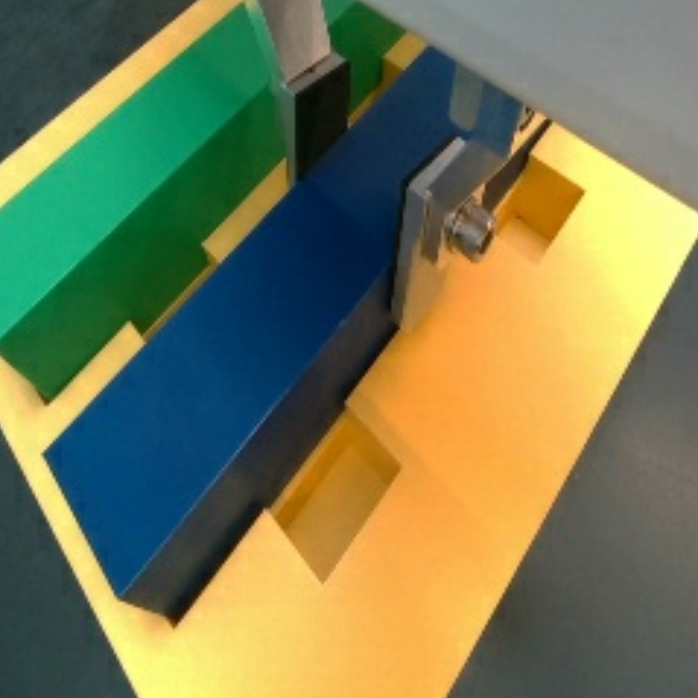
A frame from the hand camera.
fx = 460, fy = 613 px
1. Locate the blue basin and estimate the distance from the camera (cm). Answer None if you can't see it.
None
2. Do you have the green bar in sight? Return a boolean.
True
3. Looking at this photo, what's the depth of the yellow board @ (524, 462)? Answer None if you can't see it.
13.0 cm
